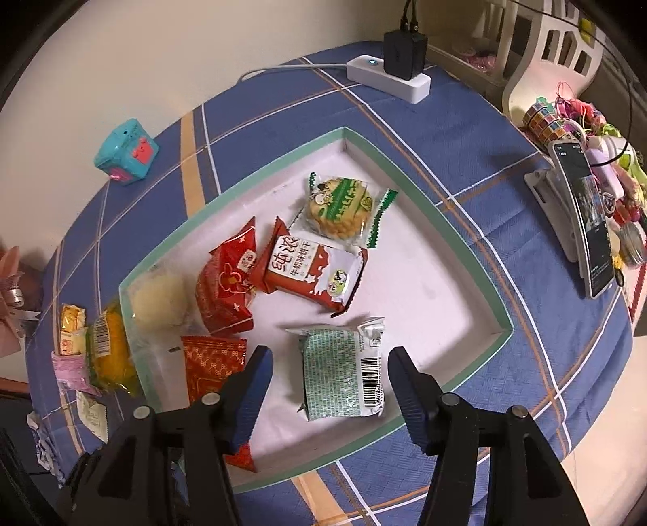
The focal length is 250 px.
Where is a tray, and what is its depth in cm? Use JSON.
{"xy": [443, 309], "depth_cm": 17.9}
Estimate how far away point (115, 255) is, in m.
0.252
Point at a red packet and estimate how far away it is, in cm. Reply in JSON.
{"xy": [223, 289], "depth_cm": 15.8}
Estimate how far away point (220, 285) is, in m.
0.158
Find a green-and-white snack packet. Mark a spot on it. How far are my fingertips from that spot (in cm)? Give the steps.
Where the fingertips would meet: at (330, 353), depth ≈ 12.9 cm
Green-and-white snack packet: at (342, 360), depth ≈ 15.4 cm
Forward = object depth − fingertip depth = 15.4 − 12.9 = 2.5 cm
Right of the fingertips ≈ 0.8 cm
Down from the fingertips ≈ 1.2 cm
Straight-line distance = √(forward² + right² + down²) = √(2.5² + 0.8² + 1.2²) = 2.9 cm
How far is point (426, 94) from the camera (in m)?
0.244
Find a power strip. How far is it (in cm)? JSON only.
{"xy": [364, 73], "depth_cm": 24.6}
